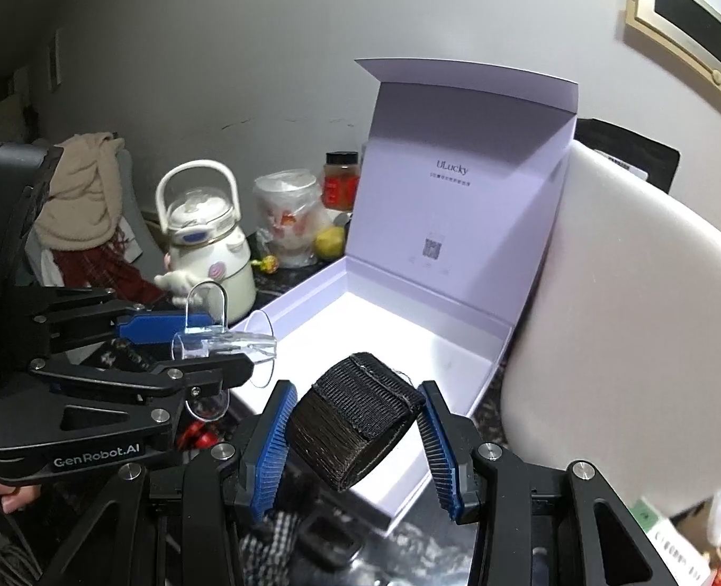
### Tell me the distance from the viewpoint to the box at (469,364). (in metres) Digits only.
0.34

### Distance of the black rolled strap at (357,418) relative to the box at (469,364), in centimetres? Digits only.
28

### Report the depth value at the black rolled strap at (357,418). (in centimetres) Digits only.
9

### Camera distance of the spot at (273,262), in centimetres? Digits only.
48

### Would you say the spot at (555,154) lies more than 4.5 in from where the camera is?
yes

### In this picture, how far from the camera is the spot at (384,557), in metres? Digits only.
0.18

